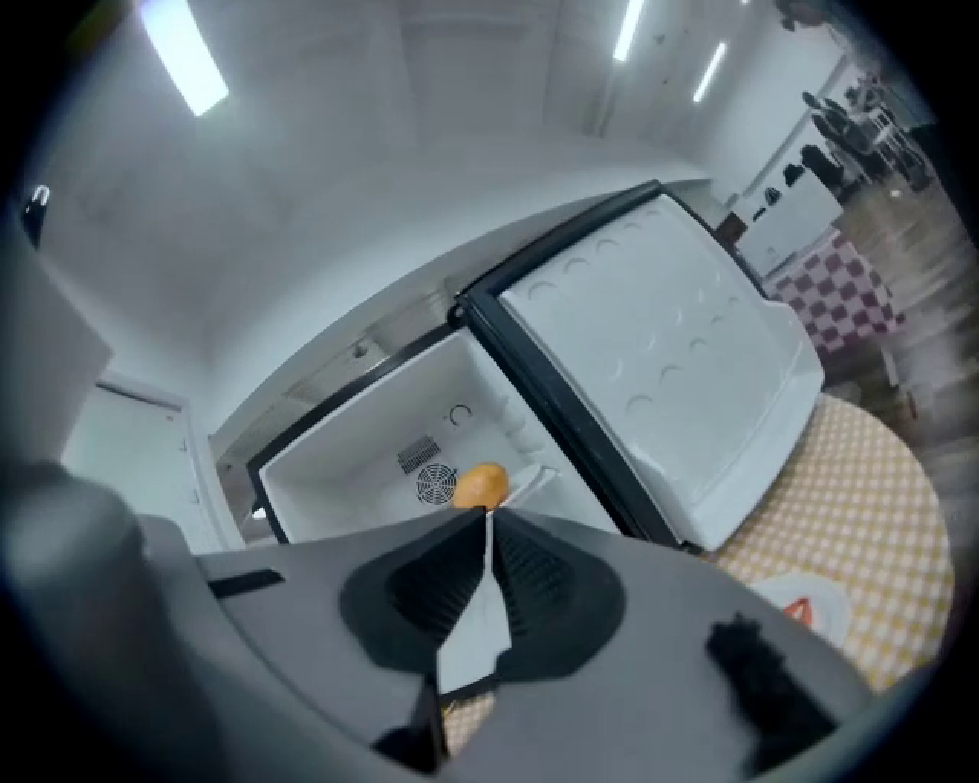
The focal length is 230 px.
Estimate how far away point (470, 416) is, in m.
0.509
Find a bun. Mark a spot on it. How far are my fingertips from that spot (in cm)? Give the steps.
Where the fingertips would meet: at (477, 499), depth ≈ 10.7 cm
Bun: at (481, 485), depth ≈ 32.8 cm
Ahead = object depth − fingertip depth = 32.8 − 10.7 = 22.1 cm
Right of the fingertips ≈ -0.8 cm
Down from the fingertips ≈ 8.8 cm
Total distance = √(ahead² + right² + down²) = √(22.1² + (-0.8)² + 8.8²) = 23.8 cm
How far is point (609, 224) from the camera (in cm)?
26.6
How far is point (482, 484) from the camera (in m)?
0.329
